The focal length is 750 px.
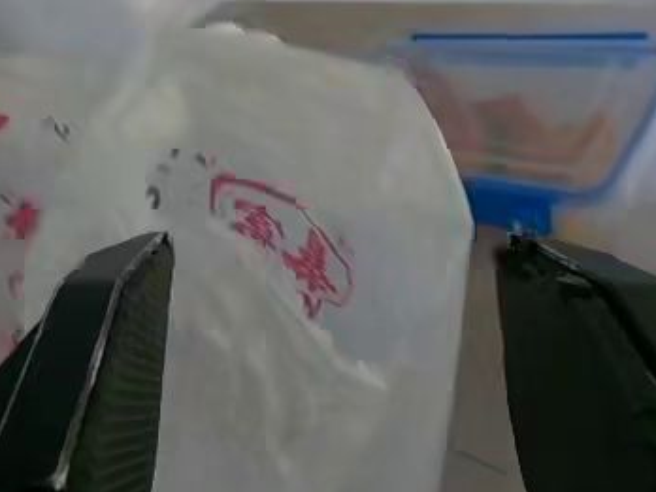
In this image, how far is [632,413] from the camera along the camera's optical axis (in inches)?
2.78

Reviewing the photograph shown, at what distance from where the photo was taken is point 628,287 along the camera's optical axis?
77 millimetres

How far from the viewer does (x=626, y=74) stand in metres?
0.376

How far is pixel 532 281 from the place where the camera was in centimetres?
9.3

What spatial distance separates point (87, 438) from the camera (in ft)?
0.205

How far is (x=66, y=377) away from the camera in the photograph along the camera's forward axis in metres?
0.064

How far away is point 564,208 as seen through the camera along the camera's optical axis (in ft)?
1.059

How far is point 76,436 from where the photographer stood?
0.060 metres

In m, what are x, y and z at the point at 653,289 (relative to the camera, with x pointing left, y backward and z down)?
(-0.032, -0.078, 0.004)

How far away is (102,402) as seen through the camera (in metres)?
0.066
